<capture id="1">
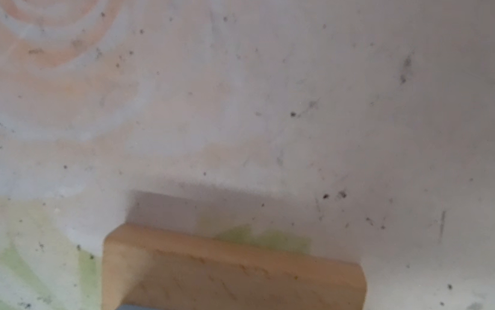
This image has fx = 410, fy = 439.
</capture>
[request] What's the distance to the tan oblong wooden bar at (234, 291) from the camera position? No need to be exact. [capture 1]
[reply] 11cm
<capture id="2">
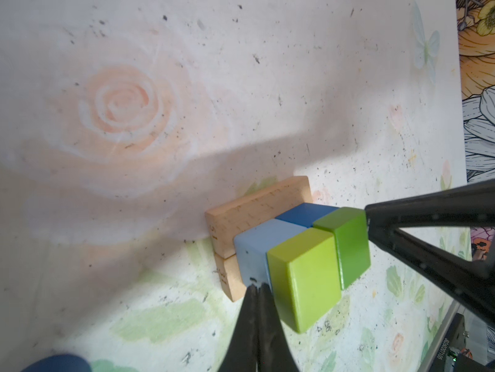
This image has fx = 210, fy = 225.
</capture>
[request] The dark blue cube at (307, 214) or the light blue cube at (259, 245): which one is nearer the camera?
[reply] the light blue cube
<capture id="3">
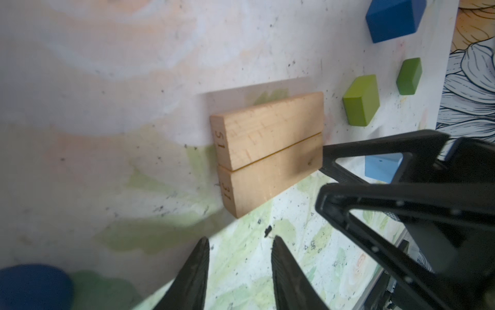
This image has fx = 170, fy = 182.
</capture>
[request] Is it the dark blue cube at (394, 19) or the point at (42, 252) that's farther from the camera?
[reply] the dark blue cube at (394, 19)
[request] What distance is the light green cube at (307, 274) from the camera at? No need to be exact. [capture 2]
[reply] 9cm
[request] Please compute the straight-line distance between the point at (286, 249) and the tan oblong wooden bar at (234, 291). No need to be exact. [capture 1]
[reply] 2cm
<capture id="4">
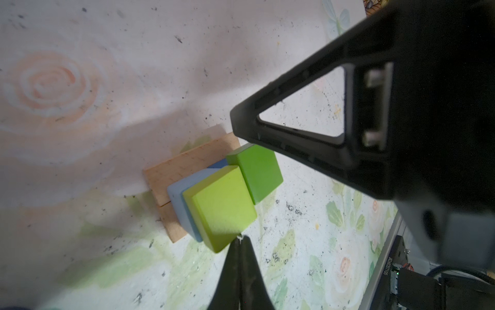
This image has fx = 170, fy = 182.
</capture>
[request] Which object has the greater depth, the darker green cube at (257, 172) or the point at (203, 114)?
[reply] the point at (203, 114)
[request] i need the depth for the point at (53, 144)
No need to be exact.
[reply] 10cm
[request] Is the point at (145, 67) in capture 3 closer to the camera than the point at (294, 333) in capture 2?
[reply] yes
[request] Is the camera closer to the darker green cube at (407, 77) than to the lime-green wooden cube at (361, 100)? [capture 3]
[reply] no
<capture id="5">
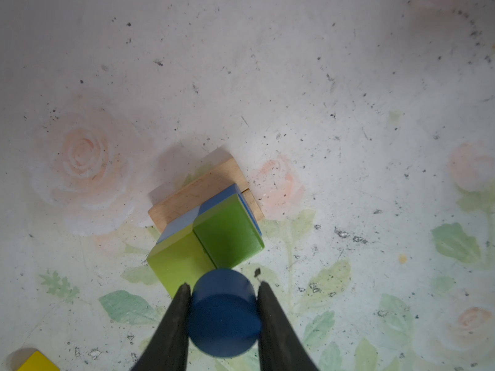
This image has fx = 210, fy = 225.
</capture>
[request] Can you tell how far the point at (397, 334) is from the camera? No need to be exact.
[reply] 22cm
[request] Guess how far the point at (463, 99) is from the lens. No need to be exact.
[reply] 18cm
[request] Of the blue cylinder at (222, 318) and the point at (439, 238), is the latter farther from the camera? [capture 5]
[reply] yes
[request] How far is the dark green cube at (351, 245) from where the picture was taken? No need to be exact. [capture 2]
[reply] 10cm
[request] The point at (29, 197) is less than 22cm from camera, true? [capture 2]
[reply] yes
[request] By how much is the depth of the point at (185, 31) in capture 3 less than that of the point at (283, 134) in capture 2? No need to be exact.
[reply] 8cm
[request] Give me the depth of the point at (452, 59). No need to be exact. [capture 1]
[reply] 11cm
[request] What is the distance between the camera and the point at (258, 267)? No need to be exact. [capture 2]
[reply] 10cm
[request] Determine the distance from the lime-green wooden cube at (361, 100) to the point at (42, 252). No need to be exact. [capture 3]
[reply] 20cm
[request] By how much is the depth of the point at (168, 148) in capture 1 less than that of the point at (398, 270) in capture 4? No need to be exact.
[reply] 22cm
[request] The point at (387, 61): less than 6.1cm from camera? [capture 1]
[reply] no
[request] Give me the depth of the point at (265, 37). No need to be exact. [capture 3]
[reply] 10cm
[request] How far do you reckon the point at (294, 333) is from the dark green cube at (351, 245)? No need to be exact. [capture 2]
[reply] 11cm
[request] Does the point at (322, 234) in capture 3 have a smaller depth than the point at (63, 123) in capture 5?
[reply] no
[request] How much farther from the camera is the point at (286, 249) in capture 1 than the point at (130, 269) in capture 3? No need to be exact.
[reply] 4cm
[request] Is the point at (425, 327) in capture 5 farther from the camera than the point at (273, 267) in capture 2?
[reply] yes
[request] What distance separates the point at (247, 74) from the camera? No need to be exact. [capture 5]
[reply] 15cm
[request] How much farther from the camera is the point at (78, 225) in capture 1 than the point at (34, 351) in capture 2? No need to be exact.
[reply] 4cm
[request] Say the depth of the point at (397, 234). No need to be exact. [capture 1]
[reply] 12cm
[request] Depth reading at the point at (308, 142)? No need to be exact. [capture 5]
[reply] 17cm
